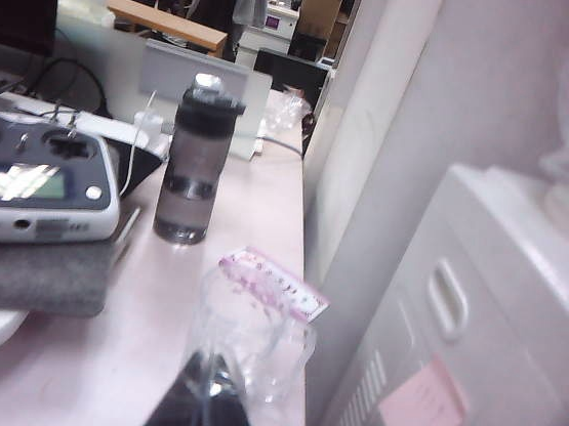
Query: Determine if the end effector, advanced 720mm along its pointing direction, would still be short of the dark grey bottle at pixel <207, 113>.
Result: no
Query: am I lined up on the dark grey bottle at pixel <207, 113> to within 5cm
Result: no
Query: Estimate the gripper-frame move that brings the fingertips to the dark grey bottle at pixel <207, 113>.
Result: 41mm to the left, 102mm down, 418mm forward
